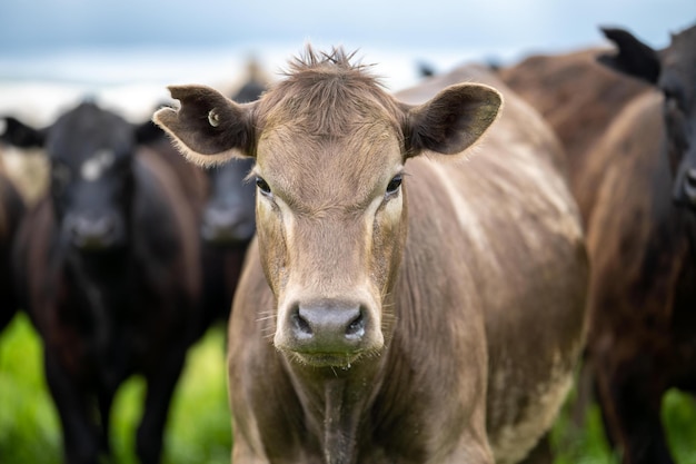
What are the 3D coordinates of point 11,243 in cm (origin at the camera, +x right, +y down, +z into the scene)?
(-251, 8, 866)

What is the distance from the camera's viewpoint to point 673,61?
19.1 ft

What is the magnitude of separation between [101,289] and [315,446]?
123 inches

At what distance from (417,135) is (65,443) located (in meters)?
3.95

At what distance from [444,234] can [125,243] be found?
115 inches

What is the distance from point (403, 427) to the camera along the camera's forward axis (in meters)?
4.13

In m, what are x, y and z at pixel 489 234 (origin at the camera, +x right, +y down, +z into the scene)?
(0.62, 0.01, 5.11)

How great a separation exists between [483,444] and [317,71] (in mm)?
1518

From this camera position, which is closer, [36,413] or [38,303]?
[38,303]

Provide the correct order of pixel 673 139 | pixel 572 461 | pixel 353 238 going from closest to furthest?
pixel 353 238 < pixel 673 139 < pixel 572 461

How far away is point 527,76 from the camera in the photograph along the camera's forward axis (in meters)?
9.09

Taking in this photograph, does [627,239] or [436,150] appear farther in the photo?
[627,239]

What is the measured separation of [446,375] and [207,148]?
1184 millimetres

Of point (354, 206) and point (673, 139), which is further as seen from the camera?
point (673, 139)

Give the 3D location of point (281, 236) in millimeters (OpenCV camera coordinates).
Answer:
(-213, 14, 3730)

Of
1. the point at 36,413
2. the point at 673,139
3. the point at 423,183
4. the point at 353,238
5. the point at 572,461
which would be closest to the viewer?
the point at 353,238

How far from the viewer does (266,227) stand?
3840 mm

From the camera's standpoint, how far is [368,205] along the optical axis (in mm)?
3674

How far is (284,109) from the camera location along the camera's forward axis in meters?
3.85

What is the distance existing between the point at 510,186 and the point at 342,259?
236 cm

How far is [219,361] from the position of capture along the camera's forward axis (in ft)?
37.2

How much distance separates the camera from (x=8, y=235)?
8.66m

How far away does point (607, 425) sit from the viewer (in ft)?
21.7
